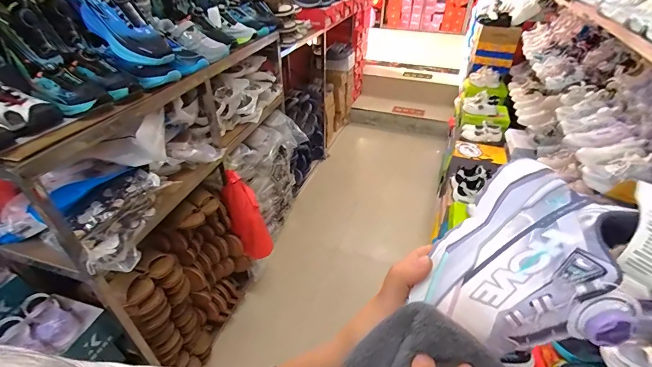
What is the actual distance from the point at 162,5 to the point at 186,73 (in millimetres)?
415

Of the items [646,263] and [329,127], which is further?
[329,127]

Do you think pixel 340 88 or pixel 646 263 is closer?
pixel 646 263

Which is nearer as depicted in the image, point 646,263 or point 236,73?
point 646,263

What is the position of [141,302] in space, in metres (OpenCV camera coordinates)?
(-0.554, 0.359, 0.975)

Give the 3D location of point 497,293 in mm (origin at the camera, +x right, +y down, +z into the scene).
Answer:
(119, 76, 224)

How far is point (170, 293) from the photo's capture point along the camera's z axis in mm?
1074

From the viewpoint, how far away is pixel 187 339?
1245mm

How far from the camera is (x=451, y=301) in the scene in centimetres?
22.9

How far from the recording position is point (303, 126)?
2.304 metres

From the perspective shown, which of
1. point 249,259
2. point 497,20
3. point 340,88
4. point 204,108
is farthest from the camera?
point 340,88

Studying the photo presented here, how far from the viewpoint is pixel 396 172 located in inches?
98.54

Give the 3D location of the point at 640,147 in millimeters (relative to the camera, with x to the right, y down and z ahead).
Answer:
(830, -95, 855)

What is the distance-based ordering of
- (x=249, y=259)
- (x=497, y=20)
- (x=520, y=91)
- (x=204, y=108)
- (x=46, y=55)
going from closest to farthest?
(x=46, y=55)
(x=204, y=108)
(x=249, y=259)
(x=520, y=91)
(x=497, y=20)

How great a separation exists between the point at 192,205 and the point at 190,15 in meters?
0.665

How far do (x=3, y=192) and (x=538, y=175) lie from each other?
4.311 ft

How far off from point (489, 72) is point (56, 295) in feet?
8.402

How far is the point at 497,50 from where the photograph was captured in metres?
2.332

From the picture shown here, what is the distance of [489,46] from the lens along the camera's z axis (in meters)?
2.323

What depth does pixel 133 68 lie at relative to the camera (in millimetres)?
866

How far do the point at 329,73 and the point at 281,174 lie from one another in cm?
114.7

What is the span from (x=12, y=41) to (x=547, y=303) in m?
1.117

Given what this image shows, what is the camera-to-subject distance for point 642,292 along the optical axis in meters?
0.208
